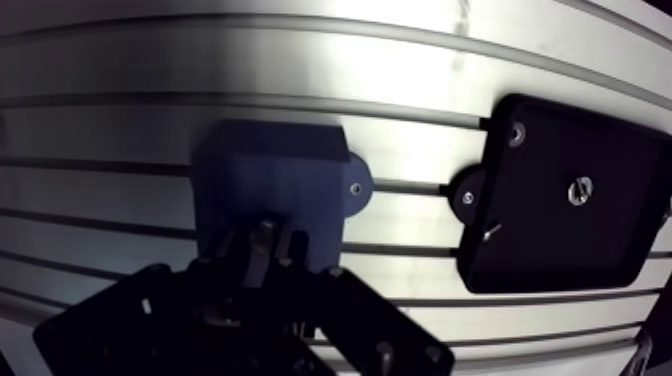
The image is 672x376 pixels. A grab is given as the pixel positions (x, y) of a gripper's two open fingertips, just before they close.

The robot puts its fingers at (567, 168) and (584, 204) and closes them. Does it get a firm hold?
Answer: Yes

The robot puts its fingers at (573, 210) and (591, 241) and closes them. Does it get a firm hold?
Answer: No

